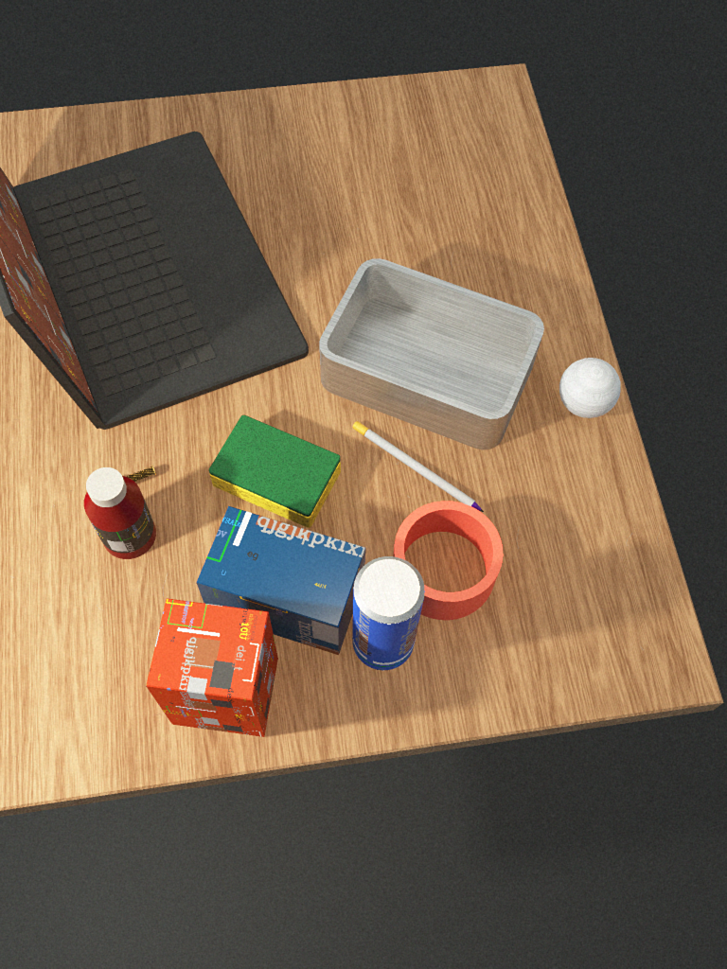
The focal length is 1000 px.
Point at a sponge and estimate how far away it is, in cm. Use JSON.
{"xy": [275, 470], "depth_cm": 89.5}
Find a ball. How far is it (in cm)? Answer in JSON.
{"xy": [590, 388], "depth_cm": 91.5}
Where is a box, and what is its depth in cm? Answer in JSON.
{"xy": [214, 667], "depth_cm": 72.1}
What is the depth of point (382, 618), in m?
0.73
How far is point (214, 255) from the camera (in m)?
1.03
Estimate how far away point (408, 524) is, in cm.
85.6
